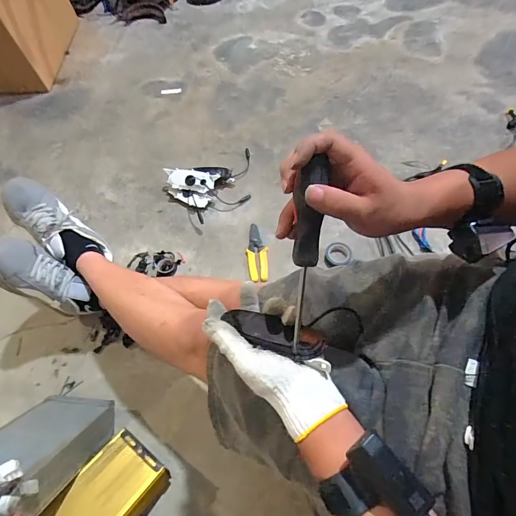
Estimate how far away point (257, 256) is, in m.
0.878
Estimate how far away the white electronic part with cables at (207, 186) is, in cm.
95.6
